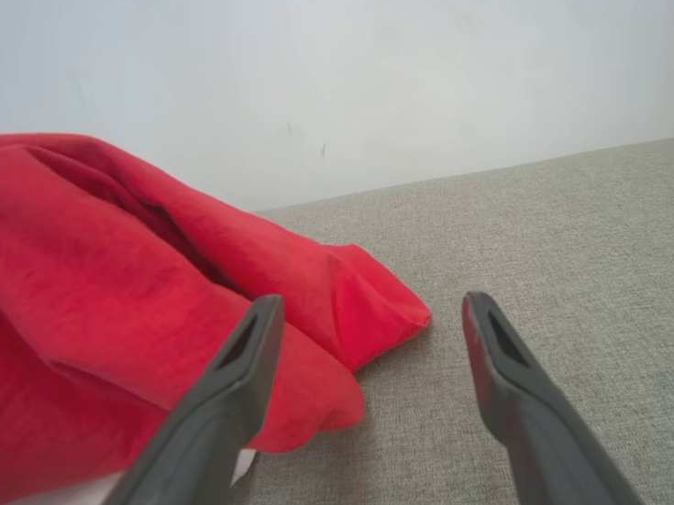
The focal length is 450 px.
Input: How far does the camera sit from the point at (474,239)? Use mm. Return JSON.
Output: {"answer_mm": 283}
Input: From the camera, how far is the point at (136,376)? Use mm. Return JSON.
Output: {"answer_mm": 134}
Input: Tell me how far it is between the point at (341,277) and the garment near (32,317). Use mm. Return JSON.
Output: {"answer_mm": 110}
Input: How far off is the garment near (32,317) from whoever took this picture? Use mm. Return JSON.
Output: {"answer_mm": 133}
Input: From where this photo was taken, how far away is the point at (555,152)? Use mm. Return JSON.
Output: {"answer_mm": 520}
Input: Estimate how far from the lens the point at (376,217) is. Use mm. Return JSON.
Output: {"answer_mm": 346}
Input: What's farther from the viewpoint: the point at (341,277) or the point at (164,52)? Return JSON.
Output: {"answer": "point at (164,52)"}
